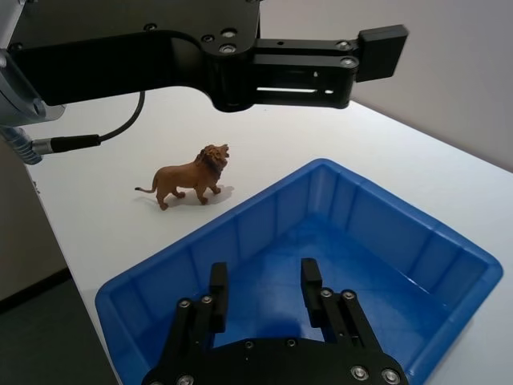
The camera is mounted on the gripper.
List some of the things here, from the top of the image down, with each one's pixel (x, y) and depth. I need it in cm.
1. brown lion figurine: [203, 172], 35.4 cm
2. blue plastic bin: [418, 281], 29.2 cm

